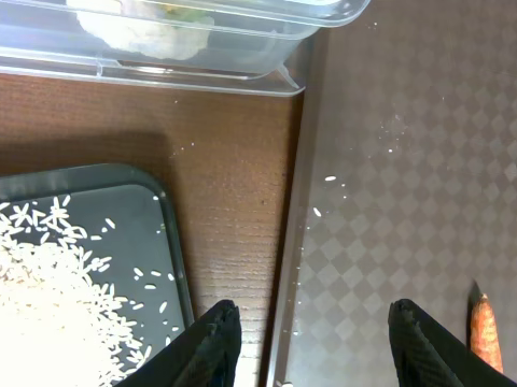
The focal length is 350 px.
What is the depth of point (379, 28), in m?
0.239
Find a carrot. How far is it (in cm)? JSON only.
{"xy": [485, 345], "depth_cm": 24.6}
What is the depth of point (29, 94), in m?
0.183
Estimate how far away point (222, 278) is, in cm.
21.3
